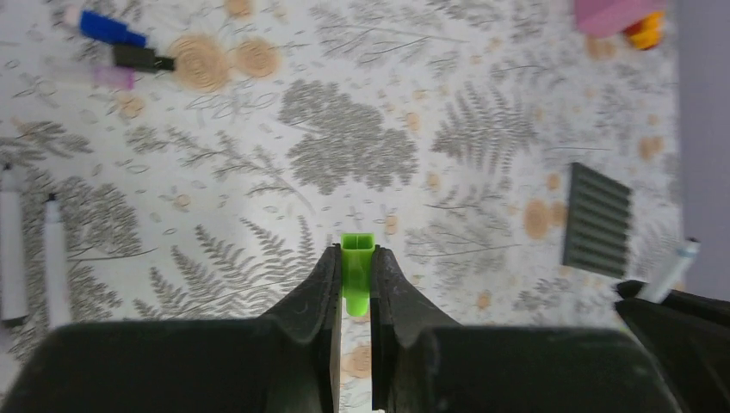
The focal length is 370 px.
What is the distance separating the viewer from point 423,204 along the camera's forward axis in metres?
0.34

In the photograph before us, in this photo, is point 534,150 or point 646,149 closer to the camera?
point 534,150

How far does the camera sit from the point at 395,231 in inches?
12.68

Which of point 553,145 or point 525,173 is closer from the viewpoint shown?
point 525,173

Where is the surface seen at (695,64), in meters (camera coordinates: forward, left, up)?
(0.623, -0.558, 0.247)

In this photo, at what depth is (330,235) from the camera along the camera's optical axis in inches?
11.51

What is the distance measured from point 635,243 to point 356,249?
21.74 inches

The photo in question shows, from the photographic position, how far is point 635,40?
1.723 feet

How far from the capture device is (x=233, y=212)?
0.842ft

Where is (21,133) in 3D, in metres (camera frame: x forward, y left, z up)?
(0.203, 0.191, 0.042)

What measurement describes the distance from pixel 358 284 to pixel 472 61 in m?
0.32

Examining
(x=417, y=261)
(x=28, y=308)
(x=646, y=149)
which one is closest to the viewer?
(x=28, y=308)

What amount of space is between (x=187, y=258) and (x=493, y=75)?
1.124 ft

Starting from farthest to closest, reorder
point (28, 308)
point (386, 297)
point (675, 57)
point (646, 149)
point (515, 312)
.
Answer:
point (675, 57) > point (646, 149) > point (515, 312) > point (28, 308) > point (386, 297)

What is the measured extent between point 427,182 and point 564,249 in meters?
0.22

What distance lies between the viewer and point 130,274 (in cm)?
22.5

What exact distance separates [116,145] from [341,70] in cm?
17.1

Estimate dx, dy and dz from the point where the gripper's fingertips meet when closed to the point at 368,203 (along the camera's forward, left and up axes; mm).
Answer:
(160, -3, 25)

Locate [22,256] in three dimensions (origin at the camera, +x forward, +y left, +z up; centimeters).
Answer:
(19.7, 18.5, -2.5)

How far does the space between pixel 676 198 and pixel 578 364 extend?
743 mm

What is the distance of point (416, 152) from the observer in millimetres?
337

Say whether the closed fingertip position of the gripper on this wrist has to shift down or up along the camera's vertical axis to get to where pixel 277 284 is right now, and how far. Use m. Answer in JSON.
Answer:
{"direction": "down", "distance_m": 0.035}

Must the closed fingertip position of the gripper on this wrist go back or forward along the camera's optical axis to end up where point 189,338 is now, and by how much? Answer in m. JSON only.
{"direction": "back", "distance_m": 0.116}

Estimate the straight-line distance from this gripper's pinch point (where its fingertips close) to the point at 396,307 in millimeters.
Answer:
66

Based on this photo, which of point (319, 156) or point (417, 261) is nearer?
point (319, 156)

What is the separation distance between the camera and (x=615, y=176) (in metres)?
0.50

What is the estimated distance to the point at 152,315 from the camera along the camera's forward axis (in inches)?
9.05
